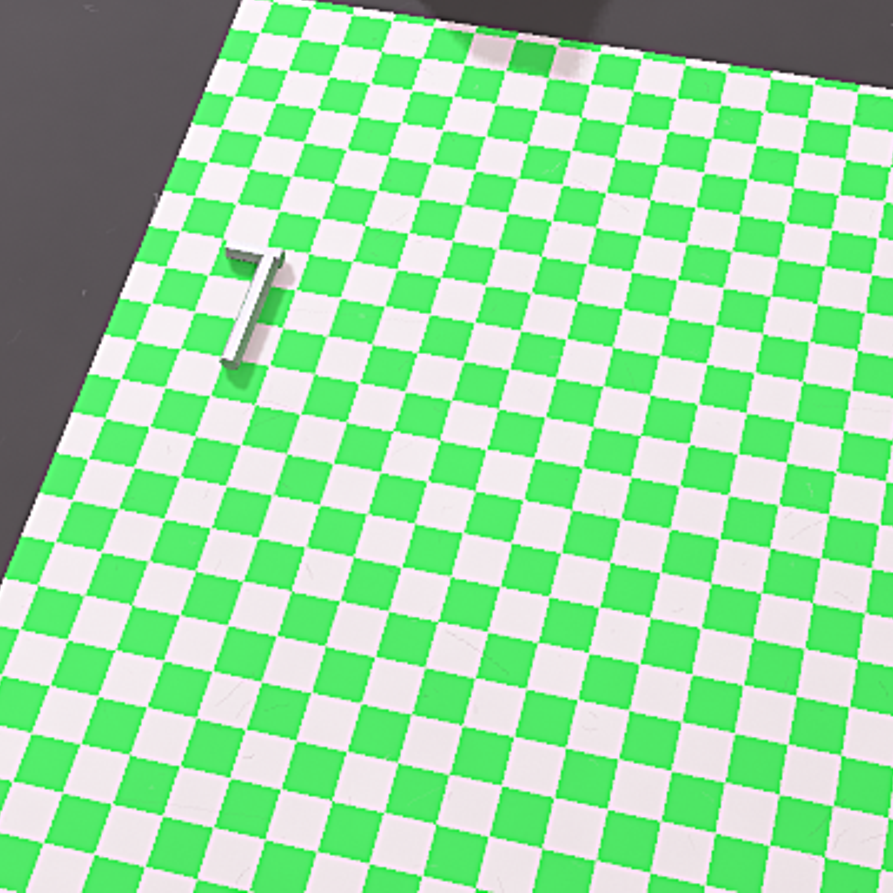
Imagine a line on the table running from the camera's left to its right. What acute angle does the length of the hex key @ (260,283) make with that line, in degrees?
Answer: 74°
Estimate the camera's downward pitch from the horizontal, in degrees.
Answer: 59°
